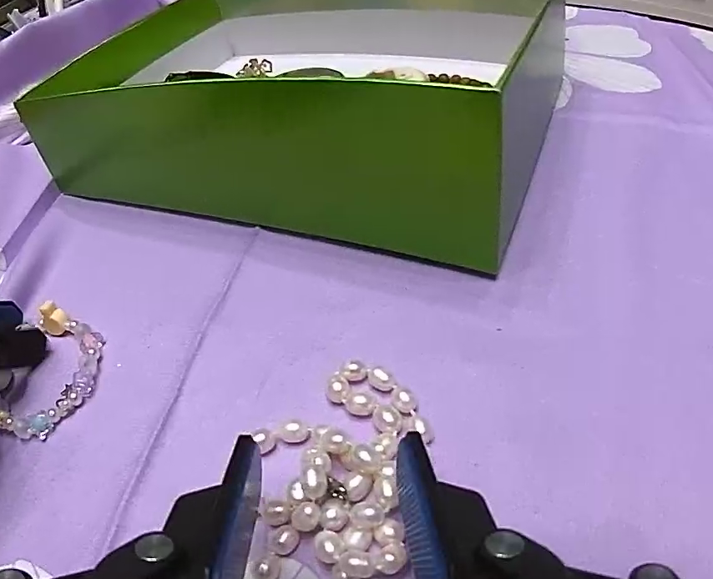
**Figure out the depth difference between the point at <543, 280> and the closer point at <378, 420>
Report lengths in cm. No need to be exact.**
3 centimetres

**Can you tell if the point at <380, 127> is more than 20 centimetres away from the camera? (Y/N)**
N

**Judge whether the point at <256, 217> lies more than 40 centimetres away from the camera. (Y/N)**
N

**Tell me how far into the scene the point at <22, 73> sits, measured from the camera. Report lengths in cm. No need to be exact.**
36 centimetres

**Can you tell how far the point at <132, 563> is from the camera? Report lengths in cm. No need to be exact.**
7 centimetres

